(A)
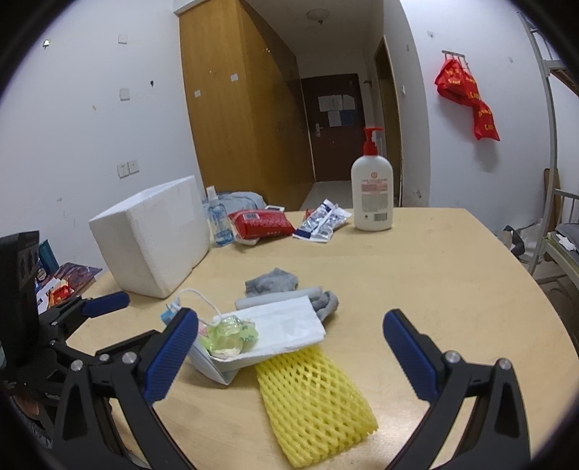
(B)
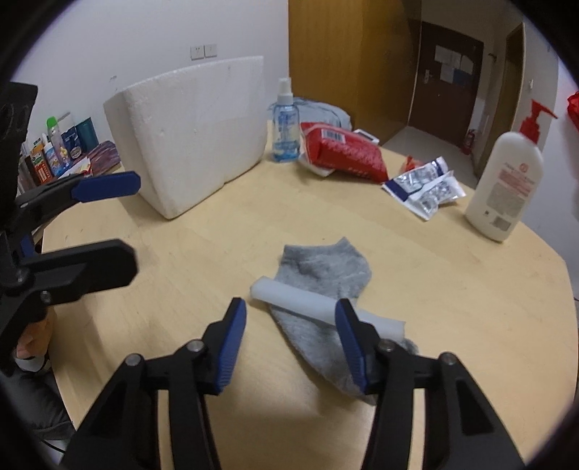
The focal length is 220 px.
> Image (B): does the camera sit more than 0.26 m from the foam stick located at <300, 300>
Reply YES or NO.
NO
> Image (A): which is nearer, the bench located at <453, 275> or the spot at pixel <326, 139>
bench located at <453, 275>
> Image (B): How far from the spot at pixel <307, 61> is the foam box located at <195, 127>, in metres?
1.63
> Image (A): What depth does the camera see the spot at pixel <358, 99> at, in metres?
3.16
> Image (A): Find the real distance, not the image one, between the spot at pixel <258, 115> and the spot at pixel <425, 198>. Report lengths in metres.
1.48
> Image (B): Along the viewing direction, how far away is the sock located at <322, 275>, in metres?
0.16
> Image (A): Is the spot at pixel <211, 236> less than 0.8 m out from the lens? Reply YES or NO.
YES
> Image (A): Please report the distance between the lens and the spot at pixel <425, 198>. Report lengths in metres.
1.42
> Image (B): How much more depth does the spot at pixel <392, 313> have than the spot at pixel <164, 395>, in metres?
0.05
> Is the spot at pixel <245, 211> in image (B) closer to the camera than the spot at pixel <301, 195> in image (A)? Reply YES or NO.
YES
